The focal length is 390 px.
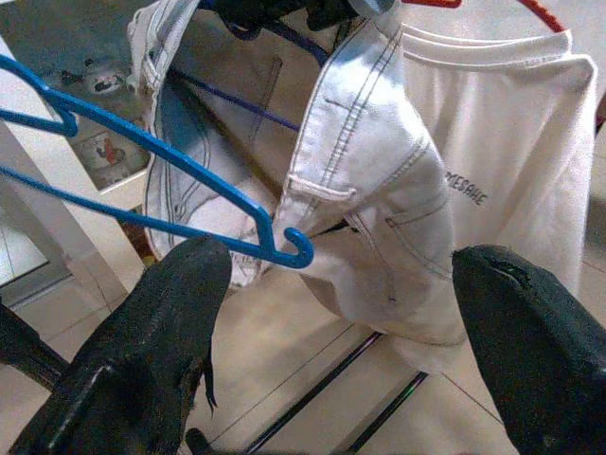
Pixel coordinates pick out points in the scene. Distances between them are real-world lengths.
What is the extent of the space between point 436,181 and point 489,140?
0.583ft

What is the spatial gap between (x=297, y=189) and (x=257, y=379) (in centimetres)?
72.4

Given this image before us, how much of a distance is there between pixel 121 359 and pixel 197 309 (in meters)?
0.025

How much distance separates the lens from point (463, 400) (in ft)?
2.654

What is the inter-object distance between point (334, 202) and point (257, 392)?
71.2 cm

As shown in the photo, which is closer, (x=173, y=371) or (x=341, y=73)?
(x=173, y=371)

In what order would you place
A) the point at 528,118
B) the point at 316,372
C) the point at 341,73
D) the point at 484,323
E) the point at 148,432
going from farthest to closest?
the point at 316,372 > the point at 528,118 > the point at 341,73 > the point at 484,323 > the point at 148,432

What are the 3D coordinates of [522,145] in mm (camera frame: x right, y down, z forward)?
(211, -81, 371)

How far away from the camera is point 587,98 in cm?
32.6

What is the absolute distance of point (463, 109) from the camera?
1.260 ft

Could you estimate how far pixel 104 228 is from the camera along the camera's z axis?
735 millimetres

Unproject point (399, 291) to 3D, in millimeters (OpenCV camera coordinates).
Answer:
(91, 62, 375)

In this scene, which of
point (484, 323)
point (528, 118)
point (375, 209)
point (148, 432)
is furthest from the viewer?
point (528, 118)

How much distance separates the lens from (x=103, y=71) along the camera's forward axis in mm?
741

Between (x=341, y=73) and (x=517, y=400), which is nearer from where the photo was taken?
(x=517, y=400)

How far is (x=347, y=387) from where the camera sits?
83.3cm

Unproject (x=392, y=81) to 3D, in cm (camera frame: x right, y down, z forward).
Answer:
(5.2, -8.9, 23.0)

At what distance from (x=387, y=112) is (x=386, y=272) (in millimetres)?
180

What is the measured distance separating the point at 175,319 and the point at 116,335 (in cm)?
1.1

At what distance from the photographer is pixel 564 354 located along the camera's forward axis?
6.2 centimetres

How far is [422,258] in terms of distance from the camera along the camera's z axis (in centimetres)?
31.5

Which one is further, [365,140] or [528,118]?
[528,118]

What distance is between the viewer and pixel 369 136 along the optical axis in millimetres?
233
